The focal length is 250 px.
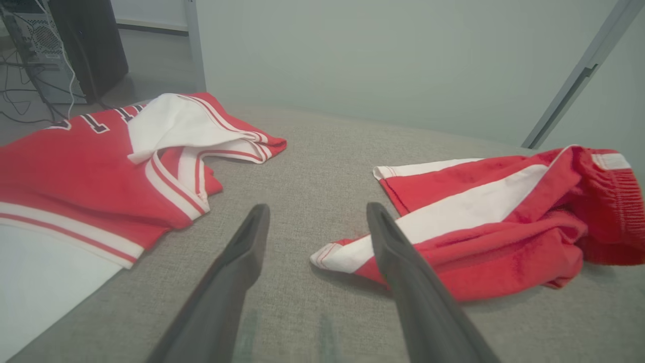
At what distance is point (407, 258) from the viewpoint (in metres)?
0.076

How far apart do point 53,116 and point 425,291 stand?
1542 millimetres

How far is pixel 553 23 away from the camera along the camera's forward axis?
54.3 centimetres

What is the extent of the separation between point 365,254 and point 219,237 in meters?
0.112

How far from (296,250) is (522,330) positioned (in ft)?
0.567

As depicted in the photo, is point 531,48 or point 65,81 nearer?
point 531,48

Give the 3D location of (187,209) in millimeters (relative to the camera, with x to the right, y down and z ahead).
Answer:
(-104, 27, 195)

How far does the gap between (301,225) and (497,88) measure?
27.49 inches

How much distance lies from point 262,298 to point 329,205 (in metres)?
0.100

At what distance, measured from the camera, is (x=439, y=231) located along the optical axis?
0.187m

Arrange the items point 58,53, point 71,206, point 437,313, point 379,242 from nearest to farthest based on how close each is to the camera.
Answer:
point 437,313
point 379,242
point 71,206
point 58,53

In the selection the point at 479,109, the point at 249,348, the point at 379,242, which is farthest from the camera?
the point at 479,109

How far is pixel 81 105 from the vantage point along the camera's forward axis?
1.041 metres

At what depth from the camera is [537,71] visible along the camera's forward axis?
610mm

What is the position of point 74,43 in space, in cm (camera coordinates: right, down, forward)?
(-93.5, -50.5, 90.3)

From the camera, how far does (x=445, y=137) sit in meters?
0.408

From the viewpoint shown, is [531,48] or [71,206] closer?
[71,206]

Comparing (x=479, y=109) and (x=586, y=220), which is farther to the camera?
(x=479, y=109)

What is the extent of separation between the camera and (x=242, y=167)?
26.3 centimetres

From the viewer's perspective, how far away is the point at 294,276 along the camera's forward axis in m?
0.179

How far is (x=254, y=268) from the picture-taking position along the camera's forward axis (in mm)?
83

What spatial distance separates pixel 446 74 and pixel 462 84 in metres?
0.053

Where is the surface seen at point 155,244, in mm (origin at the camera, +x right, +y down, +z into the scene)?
(-122, 52, 185)
